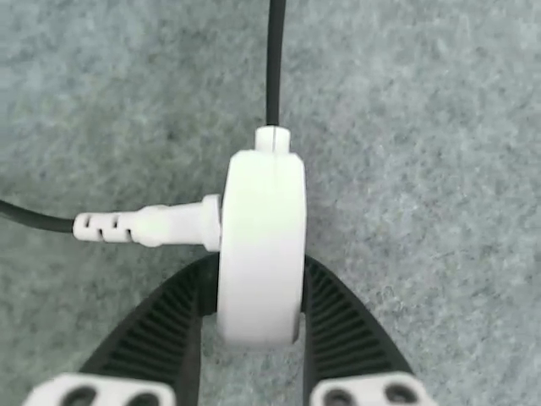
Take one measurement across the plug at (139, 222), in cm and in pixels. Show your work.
Physical size ≈ 3.6 cm
Opposite edges: (74, 222), (219, 222)
Apparent size = 219 - 74 = 145 px
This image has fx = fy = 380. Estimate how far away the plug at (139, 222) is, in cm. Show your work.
Depth = focal length · physical size / apparent size = 380 · 3.6 / 145 = 9.4 cm
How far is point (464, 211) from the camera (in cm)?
12.9
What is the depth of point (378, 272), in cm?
12.2
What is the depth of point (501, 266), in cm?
13.3
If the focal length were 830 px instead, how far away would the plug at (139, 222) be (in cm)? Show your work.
Depth = focal length · physical size / apparent size = 830 · 3.6 / 145 = 20.6 cm
